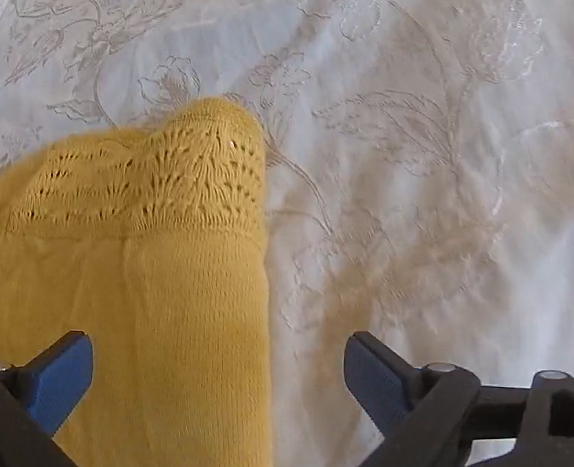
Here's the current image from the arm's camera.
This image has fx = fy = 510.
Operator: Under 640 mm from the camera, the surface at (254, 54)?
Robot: Yes.
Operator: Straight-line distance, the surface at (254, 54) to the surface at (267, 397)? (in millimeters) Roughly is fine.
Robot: approx 181 mm
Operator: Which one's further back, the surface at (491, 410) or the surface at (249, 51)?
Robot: Probably the surface at (249, 51).
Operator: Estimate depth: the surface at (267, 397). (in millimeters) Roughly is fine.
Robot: It's about 181 mm away.
